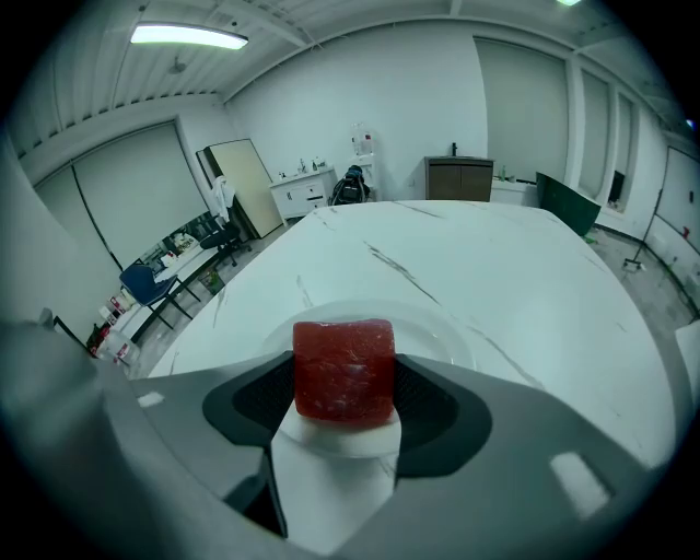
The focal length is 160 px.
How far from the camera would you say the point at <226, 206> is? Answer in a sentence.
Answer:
Along the camera's viewing axis, the point at <226, 206> is 6.5ft out.
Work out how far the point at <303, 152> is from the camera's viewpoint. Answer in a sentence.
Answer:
The image puts the point at <303, 152> at a depth of 7.8ft.
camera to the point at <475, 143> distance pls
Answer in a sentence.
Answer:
Seen from the camera, the point at <475, 143> lies at a depth of 5.0ft.
